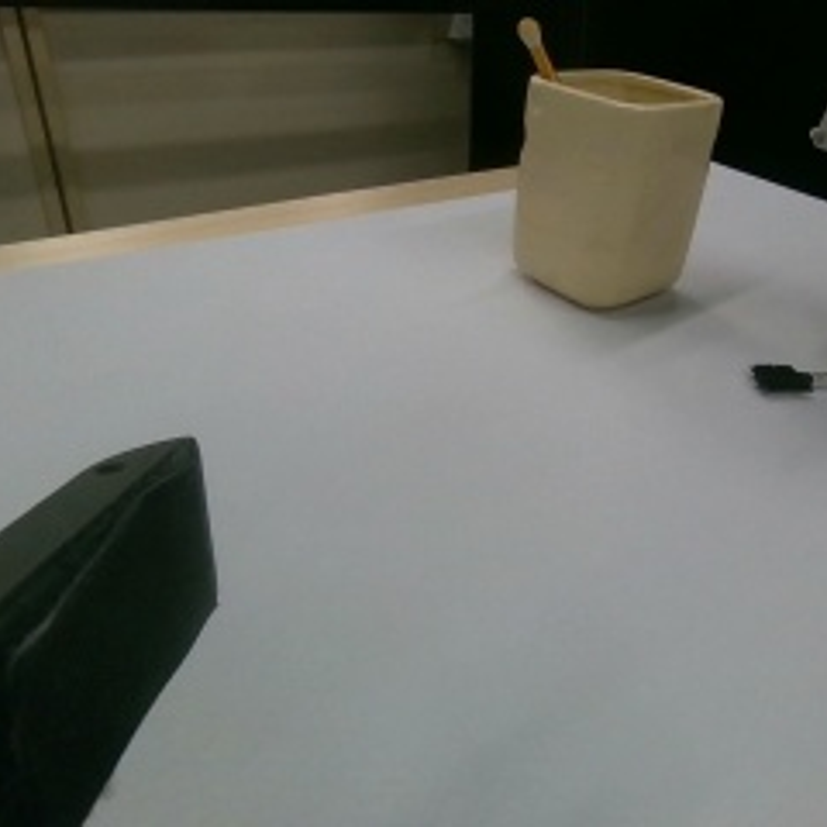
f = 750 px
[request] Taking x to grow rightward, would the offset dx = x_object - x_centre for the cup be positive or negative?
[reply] Positive.
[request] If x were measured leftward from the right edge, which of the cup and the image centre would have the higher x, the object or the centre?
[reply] The centre.
